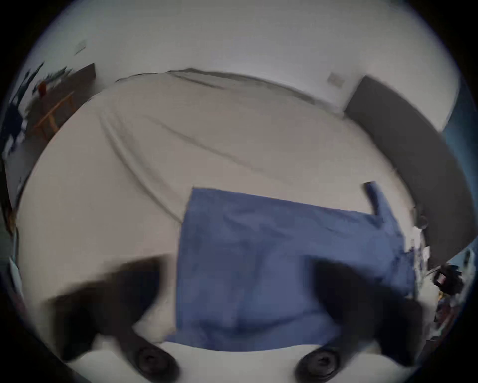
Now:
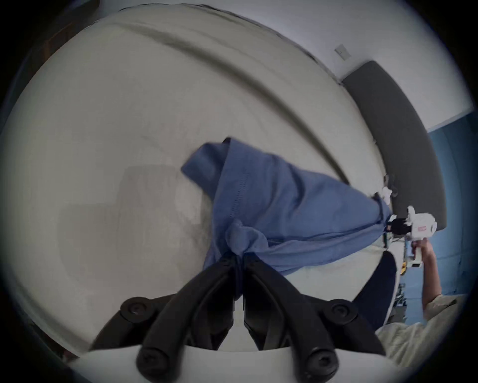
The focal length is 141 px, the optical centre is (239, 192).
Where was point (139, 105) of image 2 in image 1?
[135, 236]
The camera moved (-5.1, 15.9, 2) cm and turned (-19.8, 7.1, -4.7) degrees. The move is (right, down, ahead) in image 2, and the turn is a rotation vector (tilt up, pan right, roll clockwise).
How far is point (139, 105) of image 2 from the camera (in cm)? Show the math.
Same point in image 1: (135, 236)
Lens distortion: too large to triangulate
Depth by eye ~ 19.3 cm
